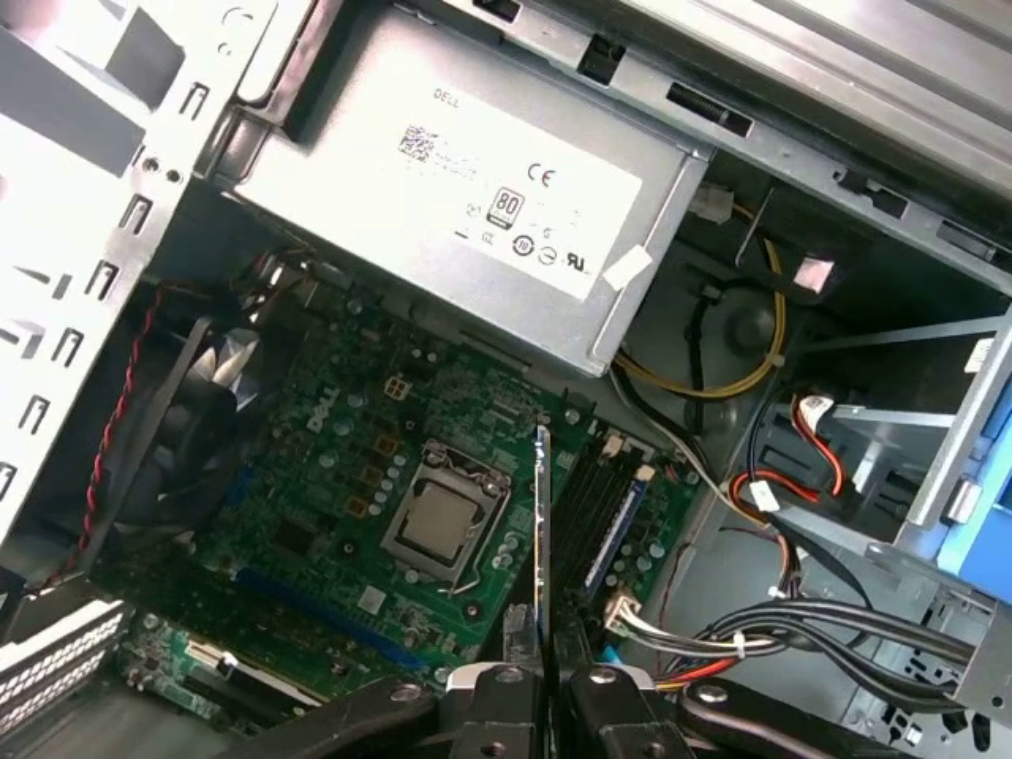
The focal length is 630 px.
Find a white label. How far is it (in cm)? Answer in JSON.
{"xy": [528, 198], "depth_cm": 19.7}
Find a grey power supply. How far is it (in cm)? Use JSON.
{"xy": [468, 169], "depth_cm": 19.7}
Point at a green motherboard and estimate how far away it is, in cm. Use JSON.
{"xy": [364, 552], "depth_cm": 33.9}
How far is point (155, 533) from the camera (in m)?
0.25
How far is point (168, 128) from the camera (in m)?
0.18
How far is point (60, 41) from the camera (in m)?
0.35
